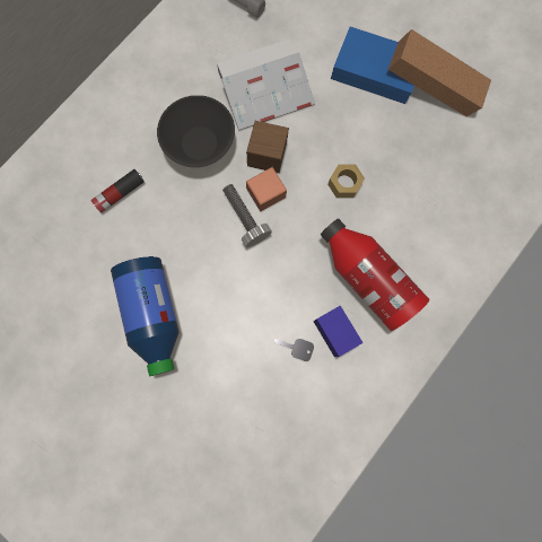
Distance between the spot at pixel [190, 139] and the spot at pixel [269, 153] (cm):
11.9
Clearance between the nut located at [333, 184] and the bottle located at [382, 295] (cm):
3.9
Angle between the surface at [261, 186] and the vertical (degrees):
90
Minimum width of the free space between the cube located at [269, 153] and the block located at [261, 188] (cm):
0.5
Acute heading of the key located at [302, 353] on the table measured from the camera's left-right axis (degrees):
19
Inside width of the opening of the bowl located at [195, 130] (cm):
9.4
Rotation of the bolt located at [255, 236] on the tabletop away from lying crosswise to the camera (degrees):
59
